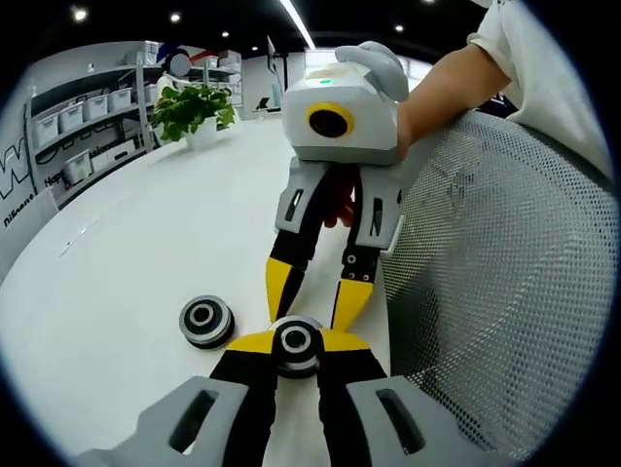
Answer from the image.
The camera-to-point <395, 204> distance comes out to 12.9 centimetres.
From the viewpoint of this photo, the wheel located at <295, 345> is 11.8 centimetres away.
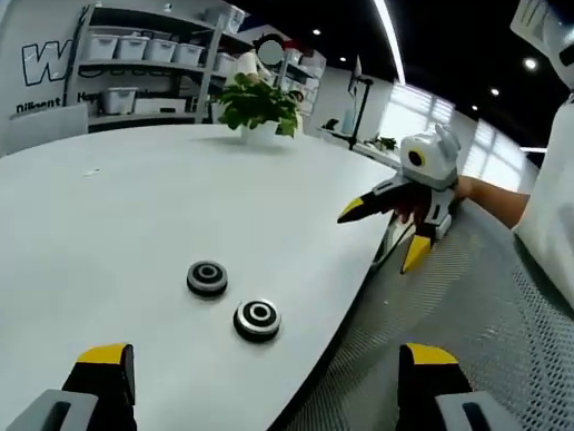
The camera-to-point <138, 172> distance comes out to 46.1 centimetres.
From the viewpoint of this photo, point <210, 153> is 72.4 centimetres away.
